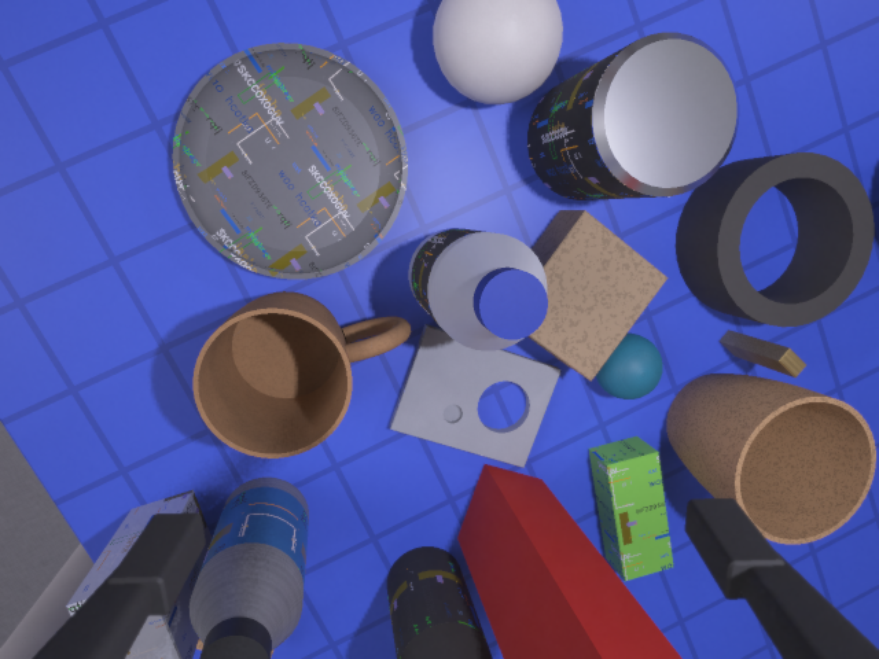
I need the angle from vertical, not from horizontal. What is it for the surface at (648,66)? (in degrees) about 90°
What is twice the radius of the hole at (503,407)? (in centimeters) about 3.5 centimeters
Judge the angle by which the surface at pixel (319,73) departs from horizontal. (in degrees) about 30°
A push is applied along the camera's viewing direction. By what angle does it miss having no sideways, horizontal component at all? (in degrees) about 14°
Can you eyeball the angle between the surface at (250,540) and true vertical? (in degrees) about 0°
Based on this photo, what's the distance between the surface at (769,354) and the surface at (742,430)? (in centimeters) about 6.2 centimeters
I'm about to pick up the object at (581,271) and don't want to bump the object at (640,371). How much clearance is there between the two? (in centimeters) about 0.4 centimeters
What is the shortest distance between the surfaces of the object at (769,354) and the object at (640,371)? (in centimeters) about 5.6 centimeters
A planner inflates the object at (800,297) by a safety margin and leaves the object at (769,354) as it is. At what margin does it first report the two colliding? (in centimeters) about 1.1 centimeters
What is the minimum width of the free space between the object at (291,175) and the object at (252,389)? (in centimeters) about 0.8 centimeters
